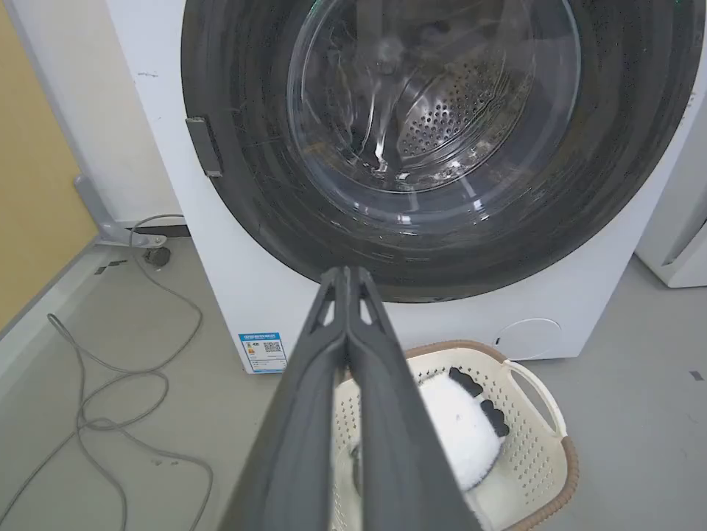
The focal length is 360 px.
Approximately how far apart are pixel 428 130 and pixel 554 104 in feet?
0.47

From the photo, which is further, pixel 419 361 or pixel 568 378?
pixel 568 378

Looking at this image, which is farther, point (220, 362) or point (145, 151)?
point (145, 151)

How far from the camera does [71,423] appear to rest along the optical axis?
65.8cm

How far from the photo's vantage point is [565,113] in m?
0.39

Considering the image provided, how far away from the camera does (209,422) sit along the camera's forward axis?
0.64 m

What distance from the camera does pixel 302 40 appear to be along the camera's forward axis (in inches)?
13.92

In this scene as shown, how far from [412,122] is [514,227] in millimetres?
179

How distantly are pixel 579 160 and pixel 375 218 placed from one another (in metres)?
0.24

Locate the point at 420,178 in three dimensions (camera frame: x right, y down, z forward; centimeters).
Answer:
(8.8, -11.4, 47.2)

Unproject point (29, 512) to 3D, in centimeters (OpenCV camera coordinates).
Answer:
(-51.1, 38.9, 53.9)

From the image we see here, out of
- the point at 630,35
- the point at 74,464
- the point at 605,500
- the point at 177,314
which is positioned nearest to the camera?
the point at 630,35

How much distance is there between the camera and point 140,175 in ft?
3.27

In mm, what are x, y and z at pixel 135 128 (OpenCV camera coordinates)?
(-573, -357, 917)

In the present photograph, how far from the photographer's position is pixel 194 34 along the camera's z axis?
310mm

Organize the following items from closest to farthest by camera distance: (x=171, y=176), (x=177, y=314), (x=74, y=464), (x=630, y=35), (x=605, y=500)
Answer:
(x=630, y=35) < (x=171, y=176) < (x=605, y=500) < (x=74, y=464) < (x=177, y=314)

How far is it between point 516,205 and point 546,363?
1.293 feet

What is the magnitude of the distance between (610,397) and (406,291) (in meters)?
0.44

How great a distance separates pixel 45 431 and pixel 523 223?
88.6 cm

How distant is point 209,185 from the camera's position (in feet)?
1.40

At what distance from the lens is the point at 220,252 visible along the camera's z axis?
1.617ft

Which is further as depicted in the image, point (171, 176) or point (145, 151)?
point (145, 151)

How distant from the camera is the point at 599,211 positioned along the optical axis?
40.6 cm
